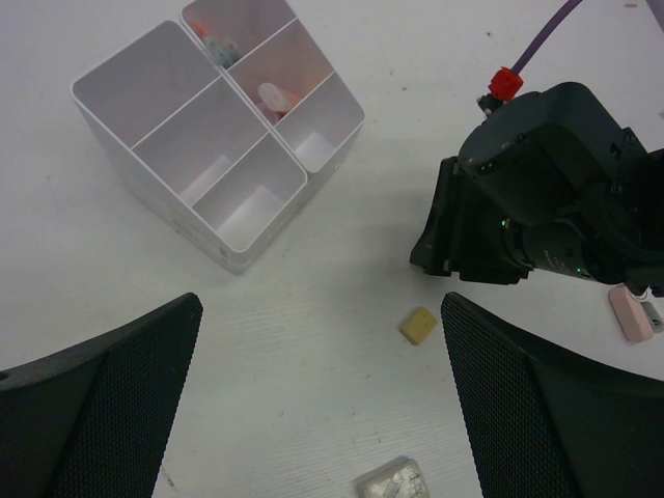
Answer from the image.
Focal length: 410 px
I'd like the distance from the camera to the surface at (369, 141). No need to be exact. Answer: Somewhere near 47 centimetres.
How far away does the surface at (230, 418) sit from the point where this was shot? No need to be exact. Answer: 34 centimetres.
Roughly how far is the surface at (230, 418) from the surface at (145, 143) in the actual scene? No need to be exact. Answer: About 23 centimetres, straight-line.
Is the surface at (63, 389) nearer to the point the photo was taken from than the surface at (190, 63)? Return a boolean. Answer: True
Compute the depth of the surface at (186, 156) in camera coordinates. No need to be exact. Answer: I'd say 35 centimetres.
